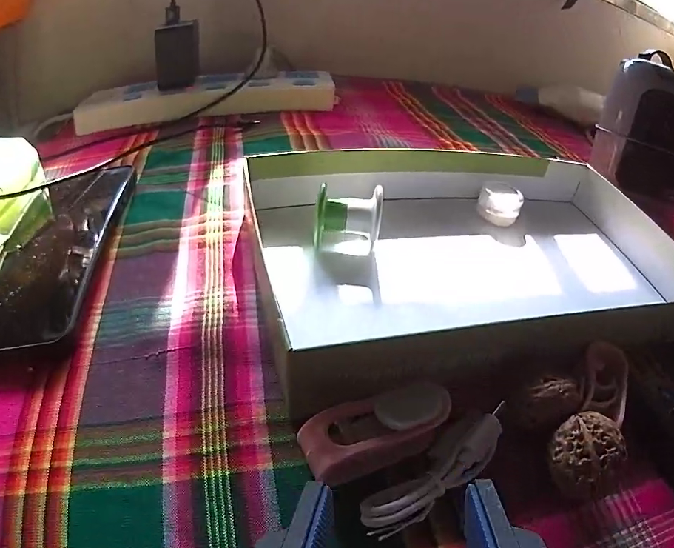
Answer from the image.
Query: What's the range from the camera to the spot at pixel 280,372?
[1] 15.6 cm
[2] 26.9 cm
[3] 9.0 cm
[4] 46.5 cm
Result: [1]
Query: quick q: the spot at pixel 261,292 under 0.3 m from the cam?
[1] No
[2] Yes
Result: [2]
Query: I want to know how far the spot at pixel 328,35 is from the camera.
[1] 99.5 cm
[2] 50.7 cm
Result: [2]
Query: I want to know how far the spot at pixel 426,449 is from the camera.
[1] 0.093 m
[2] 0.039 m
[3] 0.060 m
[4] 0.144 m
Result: [4]
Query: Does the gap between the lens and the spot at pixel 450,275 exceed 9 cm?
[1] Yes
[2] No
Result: [1]
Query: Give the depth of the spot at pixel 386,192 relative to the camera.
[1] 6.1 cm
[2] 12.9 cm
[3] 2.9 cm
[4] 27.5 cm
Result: [4]
